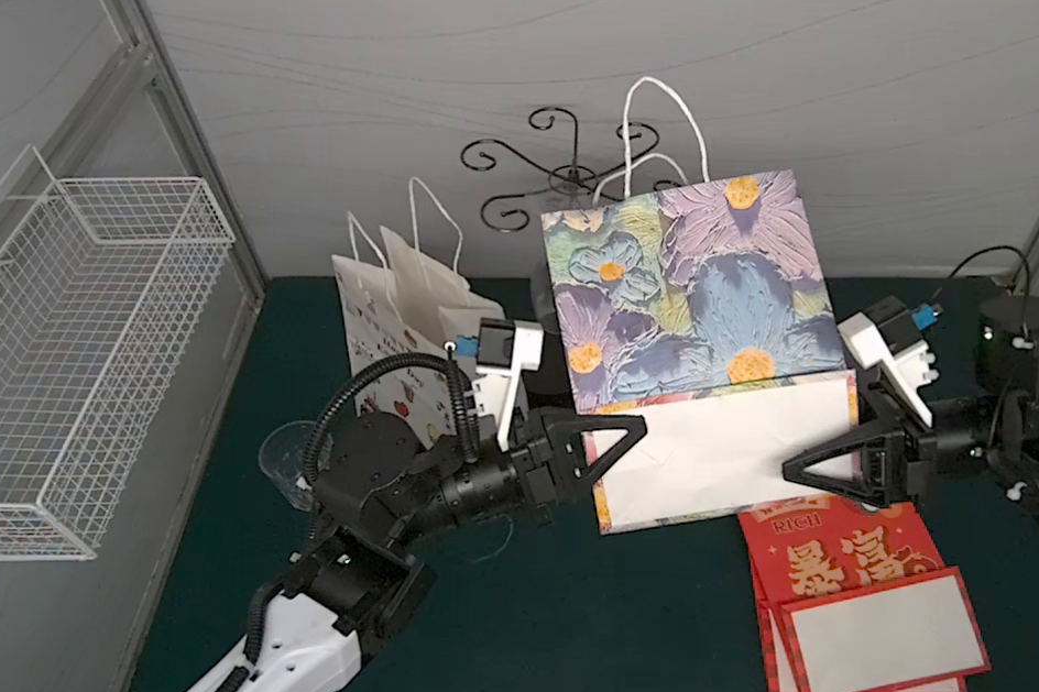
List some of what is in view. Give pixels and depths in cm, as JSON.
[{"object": "red RICH paper bag", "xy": [777, 634], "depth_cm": 87.4}]
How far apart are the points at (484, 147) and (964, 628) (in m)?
0.746
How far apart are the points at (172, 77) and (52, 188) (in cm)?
28.0
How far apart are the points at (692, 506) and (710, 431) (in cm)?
6.4
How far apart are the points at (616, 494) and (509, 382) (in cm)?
12.6
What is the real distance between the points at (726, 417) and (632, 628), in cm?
38.3
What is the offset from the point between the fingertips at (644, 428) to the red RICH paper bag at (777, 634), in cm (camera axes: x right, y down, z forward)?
15.5, 24.6, 25.5
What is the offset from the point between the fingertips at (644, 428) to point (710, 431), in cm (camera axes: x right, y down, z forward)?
5.0, 0.2, -0.3
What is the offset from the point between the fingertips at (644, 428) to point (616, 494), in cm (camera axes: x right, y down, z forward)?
-2.1, 5.2, 0.5
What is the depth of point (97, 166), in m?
0.840
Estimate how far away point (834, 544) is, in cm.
94.6
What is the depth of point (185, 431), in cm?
105.1
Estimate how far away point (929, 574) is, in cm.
89.9
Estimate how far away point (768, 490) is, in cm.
61.8
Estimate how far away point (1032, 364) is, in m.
0.548
